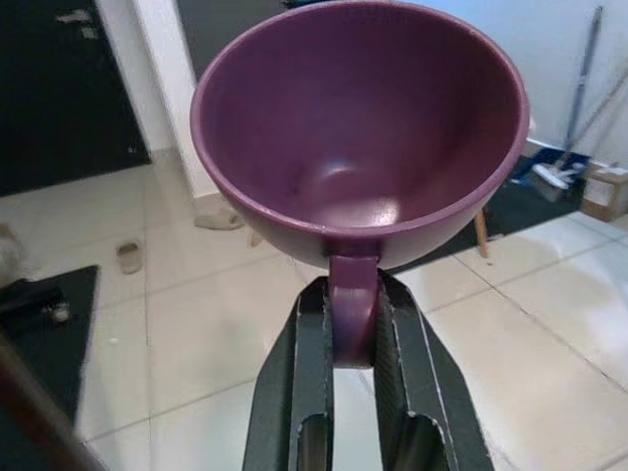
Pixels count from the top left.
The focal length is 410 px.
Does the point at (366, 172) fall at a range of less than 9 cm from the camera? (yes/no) No.
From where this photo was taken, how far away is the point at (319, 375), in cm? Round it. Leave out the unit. 7
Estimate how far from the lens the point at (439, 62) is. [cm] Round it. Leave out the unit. 12
